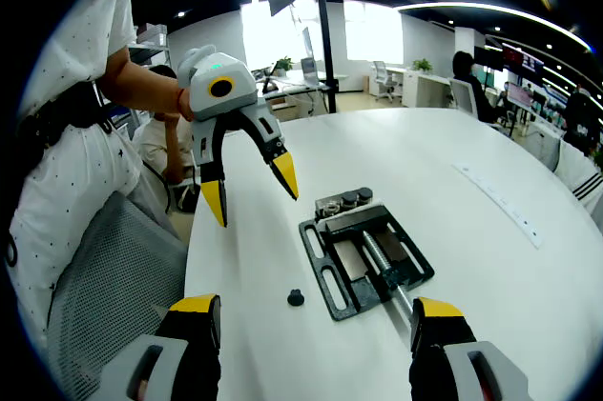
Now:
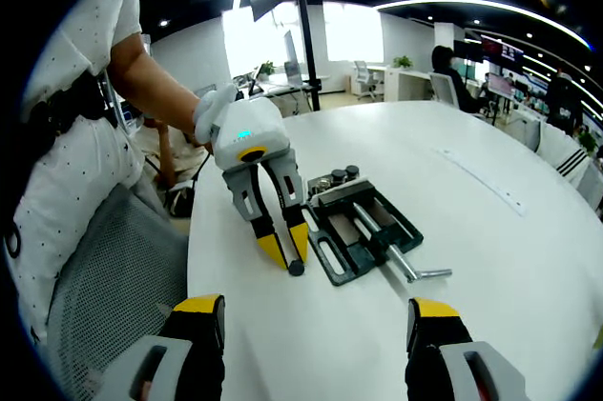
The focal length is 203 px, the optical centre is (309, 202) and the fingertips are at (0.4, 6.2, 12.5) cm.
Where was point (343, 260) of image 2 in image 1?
[345, 294]
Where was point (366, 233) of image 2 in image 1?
[374, 266]
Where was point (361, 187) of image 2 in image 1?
[373, 213]
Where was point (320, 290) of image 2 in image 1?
[319, 322]
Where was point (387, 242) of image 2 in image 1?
[395, 283]
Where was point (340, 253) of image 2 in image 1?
[343, 286]
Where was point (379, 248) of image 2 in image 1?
[385, 287]
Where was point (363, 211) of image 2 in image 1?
[372, 243]
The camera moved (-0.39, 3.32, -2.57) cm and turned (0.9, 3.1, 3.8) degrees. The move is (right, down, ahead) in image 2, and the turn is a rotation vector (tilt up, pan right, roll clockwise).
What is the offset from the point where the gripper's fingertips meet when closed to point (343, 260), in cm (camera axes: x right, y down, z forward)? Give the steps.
Same point in image 1: (345, 294)
Lens distortion: too large to triangulate
Depth by eye ≈ 23.3 cm
Right of the camera ≈ 4.0 cm
Down from the camera ≈ 7.0 cm
From the fingertips = (right, down, depth) − fingertips = (4.0, 7.0, 23.3) − (0.4, 6.2, 12.5) = (3.6, 0.8, 10.8) cm
Is that point where the fingertips would close? no
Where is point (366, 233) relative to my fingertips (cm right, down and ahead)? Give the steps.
Same point in image 1: (374, 266)
Lens distortion: too large to triangulate
Depth by eye ≈ 24.3 cm
Right of the camera ≈ 7.2 cm
Down from the camera ≈ 4.0 cm
From the fingertips = (right, down, depth) − fingertips = (7.2, 4.0, 24.3) − (0.4, 6.2, 12.5) = (6.8, -2.2, 11.8) cm
Is that point where the fingertips would close? no
